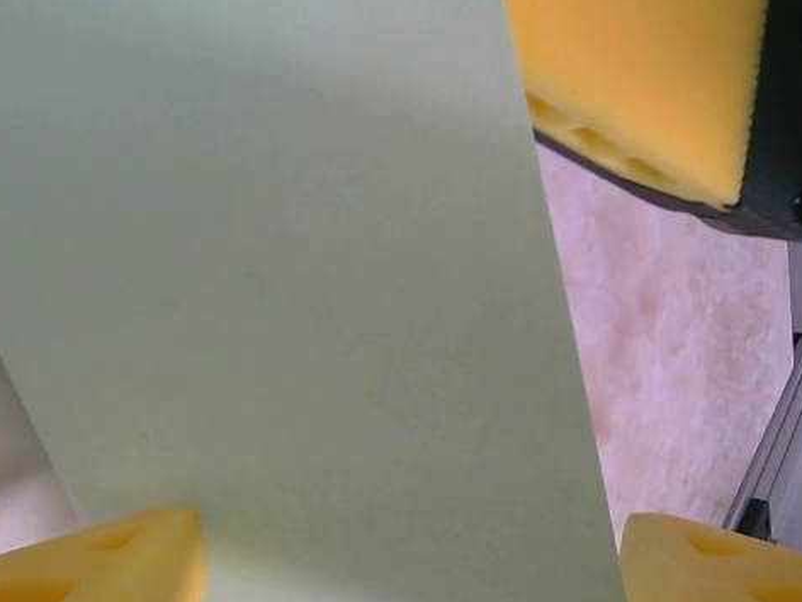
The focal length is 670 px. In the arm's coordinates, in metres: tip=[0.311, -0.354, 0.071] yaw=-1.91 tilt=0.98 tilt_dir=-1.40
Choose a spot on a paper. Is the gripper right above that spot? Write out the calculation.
Paper: pixel (208, 121)
Going straight down, the gripper lands at: (412, 542)
Error right in the picture ≈ -0.029 m
Error up in the picture ≈ 0.053 m
Picture right, in the arm's axes = (cos(yaw), sin(yaw)) = (cos(-1.91), sin(-1.91)) = (-0.333, -0.943)
Picture up, in the arm's axes = (-sin(yaw), cos(yaw)) = (0.943, -0.333)
Move = error right × picture right + error up × picture up = -0.029 × (-0.333, -0.943) + 0.053 × (0.943, -0.333) = (0.060, 0.010) m
Goal = tip + move = (0.311, -0.354) + (0.060, 0.010) = (0.371, -0.344) m
Distance to move = √(0.060² + 0.010²) = 0.061 m
Lined up (within 0.02 m)? 0.061 ≥ 0.02, so no
